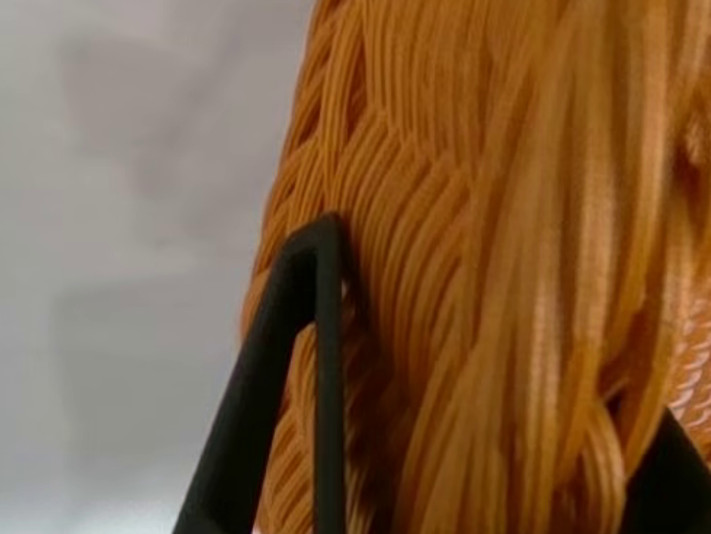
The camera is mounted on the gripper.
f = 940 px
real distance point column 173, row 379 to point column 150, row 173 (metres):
0.059
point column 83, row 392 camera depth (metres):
0.229
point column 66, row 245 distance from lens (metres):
0.208
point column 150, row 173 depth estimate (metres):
0.214
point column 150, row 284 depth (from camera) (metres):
0.227
